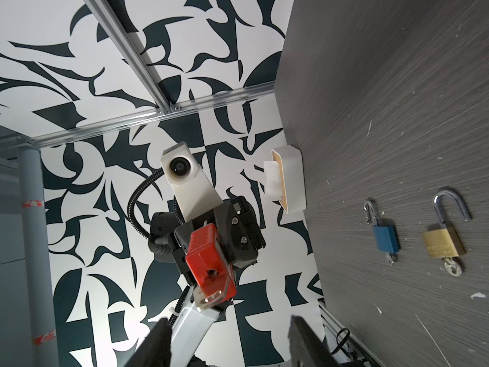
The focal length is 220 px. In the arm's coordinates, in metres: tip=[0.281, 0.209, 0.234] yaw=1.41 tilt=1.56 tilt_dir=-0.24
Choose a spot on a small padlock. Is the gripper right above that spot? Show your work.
Small padlock: pixel (383, 232)
Where the gripper would land: right of the picture
Gap right in the picture ≈ 0.115 m (measured in the arm's xy plane; from this camera angle, the point appears left of the landing spot)
Gap up in the picture ≈ -0.205 m
Picture right, in the arm's axes = (cos(yaw), sin(yaw)) = (cos(1.41), sin(1.41)) = (0.160, 0.987)
Picture up, in the arm's axes = (-sin(yaw), cos(yaw)) = (-0.987, 0.160)
Move = gap right × picture right + gap up × picture up = 0.115 × (0.160, 0.987) + (-0.205) × (-0.987, 0.160) = (0.221, 0.081) m
New position = tip + move = (0.281, 0.209) + (0.221, 0.081) = (0.502, 0.290) m
Distance to move = √(0.221² + 0.081²) = 0.235 m
Lined up (within 0.02 m)? 0.235 ≥ 0.02, so no
